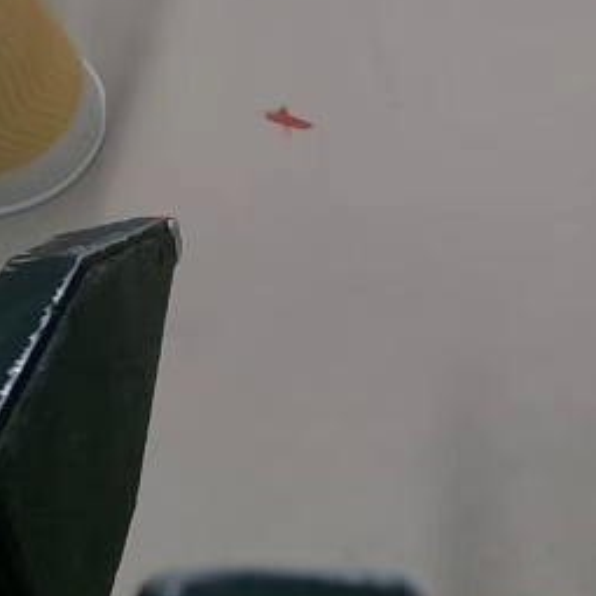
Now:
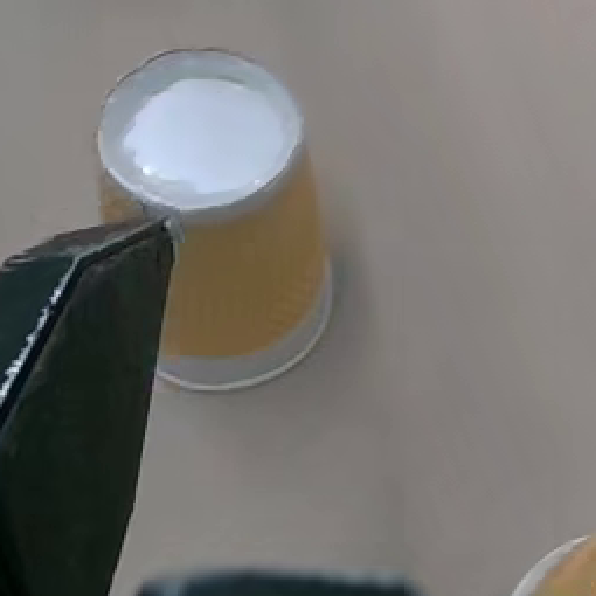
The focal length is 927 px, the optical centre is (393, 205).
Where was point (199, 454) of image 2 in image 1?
[316, 441]
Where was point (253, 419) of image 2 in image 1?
[375, 416]
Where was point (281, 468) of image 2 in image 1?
[394, 473]
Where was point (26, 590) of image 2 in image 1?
on the gripper
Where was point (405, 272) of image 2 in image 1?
[560, 288]
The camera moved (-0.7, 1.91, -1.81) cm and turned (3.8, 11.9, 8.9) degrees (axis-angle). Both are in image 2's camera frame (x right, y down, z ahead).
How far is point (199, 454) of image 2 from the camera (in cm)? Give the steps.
Match in image 1: (316, 441)
Lens distortion: small
With the camera's turn undone = (316, 441) rotated by (-3.8, -11.9, -8.9) degrees = (158, 543)
Shift in y = 543 - 454 = 89 px
Pixels from centre = 543 - 205 = 338 px
Depth = (focal length × move down - pixels from centre × move ahead) / shift = (927 × 1.91 - 338 × (-1.81)) / 89 = (1770.57 - (-611.78)) / 89 = 2382.35 / 89 = 26.8 cm
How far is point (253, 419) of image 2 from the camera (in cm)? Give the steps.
Match in image 1: (375, 416)
Lens distortion: small
With the camera's turn undone = (375, 416) rotated by (-3.8, -11.9, -8.9) degrees = (217, 503)
Shift in y = 503 - 419 = 84 px
Pixels from centre = 503 - 205 = 298 px
Depth = (focal length × move down - pixels from centre × move ahead) / shift = (927 × 1.91 - 298 × (-1.81)) / 84 = (1770.57 - (-539.38)) / 84 = 2309.95 / 84 = 27.5 cm
